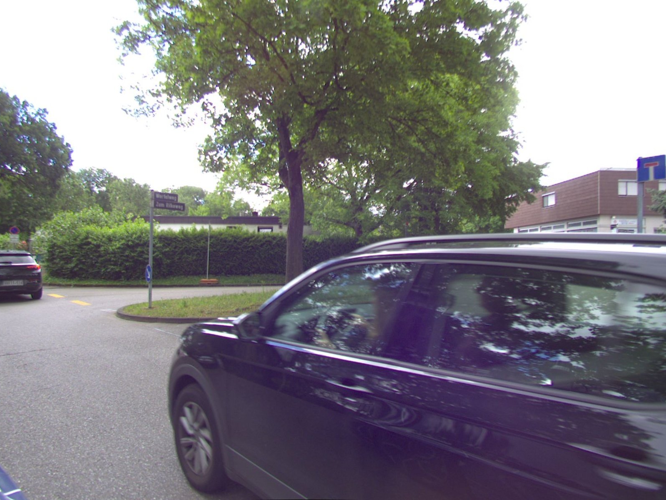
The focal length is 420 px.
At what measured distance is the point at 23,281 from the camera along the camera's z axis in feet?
38.9

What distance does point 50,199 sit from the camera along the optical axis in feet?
149

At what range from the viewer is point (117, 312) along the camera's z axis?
33.9 feet

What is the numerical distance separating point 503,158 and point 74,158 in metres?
45.6

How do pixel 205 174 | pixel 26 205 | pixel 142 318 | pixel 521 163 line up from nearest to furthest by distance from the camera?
pixel 142 318 < pixel 205 174 < pixel 521 163 < pixel 26 205

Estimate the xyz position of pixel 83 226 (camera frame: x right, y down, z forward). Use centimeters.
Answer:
(-1296, -117, 2084)

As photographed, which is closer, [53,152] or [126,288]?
[126,288]

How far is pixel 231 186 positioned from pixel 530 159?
21.6 metres

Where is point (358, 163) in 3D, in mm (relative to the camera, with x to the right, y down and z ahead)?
(1107, -3747, 18648)

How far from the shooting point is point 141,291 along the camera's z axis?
16835mm

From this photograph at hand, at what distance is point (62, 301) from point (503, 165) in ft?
75.7

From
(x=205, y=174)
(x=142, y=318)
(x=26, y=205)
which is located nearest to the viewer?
(x=142, y=318)

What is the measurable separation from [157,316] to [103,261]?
43.2 feet

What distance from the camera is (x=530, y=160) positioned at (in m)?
30.8

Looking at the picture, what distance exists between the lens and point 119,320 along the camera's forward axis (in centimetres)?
917

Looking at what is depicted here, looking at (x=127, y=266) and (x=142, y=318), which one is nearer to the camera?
(x=142, y=318)

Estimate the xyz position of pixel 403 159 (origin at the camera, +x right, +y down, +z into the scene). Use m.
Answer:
(2.68, -3.37, 16.11)

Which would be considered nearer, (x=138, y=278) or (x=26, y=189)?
(x=138, y=278)

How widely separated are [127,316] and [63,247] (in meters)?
14.0

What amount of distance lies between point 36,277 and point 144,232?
7.77 m

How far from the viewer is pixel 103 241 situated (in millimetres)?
19611

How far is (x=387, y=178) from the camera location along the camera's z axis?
17323 millimetres

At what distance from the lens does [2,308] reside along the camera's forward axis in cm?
1106
